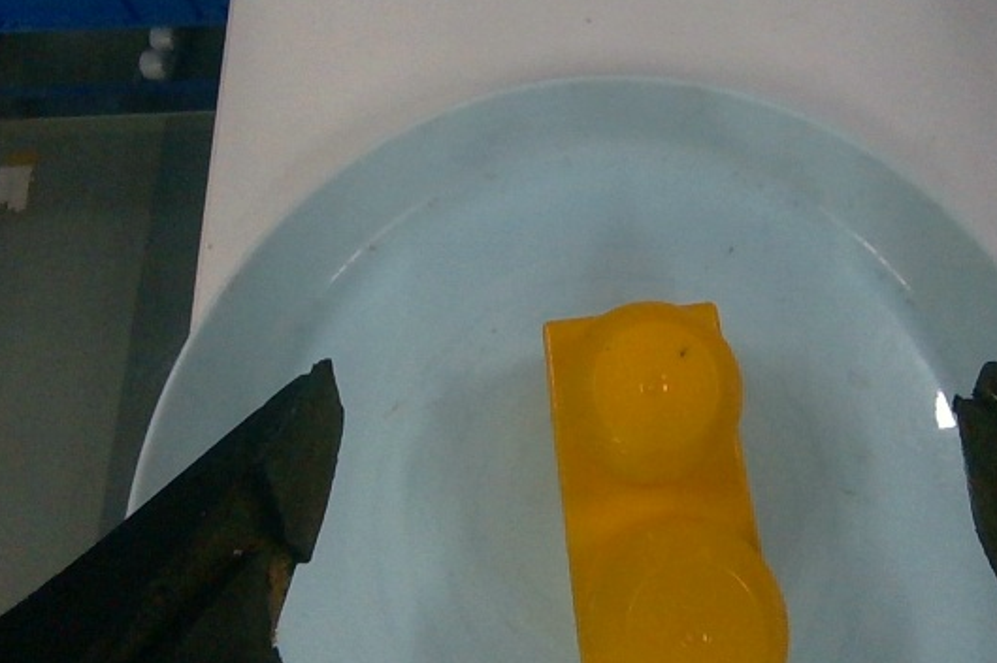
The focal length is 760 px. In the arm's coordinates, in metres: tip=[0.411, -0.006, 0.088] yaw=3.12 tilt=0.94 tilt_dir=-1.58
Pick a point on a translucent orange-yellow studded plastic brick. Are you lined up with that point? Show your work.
Translucent orange-yellow studded plastic brick: at (664, 498)
Where the gripper would land if lowered vertically: (641, 413)
Offset right in the image ≈ 0.003 m
Offset up in the image ≈ -0.010 m
Image right, in the arm's axes = (cos(yaw), sin(yaw)) = (cos(3.12), sin(3.12)) = (-1.000, 0.022)
Image up, in the arm's axes = (-sin(yaw), cos(yaw)) = (-0.022, -1.000)
Move = offset right * image right + offset up * image up = 0.003 * (-1.000, 0.022) + (-0.010) * (-0.022, -1.000) = (-0.003, 0.010) m
Goal = tip + move = (0.411, -0.006) + (-0.003, 0.010) = (0.408, 0.004) m
Distance to move = sqrt((-0.003)^2 + 0.010^2) = 0.010 m
Lined up (within 0.02 m)? 0.010 < 0.02, so yes
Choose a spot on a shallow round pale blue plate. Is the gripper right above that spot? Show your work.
Shallow round pale blue plate: at (415, 309)
Where the gripper would land if lowered vertically: (641, 413)
Offset right in the image ≈ -0.045 m
Offset up in the image ≈ 0.033 m
Image right, in the arm's axes = (cos(yaw), sin(yaw)) = (cos(3.12), sin(3.12)) = (-1.000, 0.022)
Image up, in the arm's axes = (-sin(yaw), cos(yaw)) = (-0.022, -1.000)
Move = offset right * image right + offset up * image up = -0.045 * (-1.000, 0.022) + 0.033 * (-0.022, -1.000) = (0.044, -0.034) m
Goal = tip + move = (0.411, -0.006) + (0.044, -0.034) = (0.455, -0.040) m
Distance to move = sqrt(0.044^2 + (-0.034)^2) = 0.056 m
Lined up (within 0.02 m)? 0.056 >= 0.02, so no
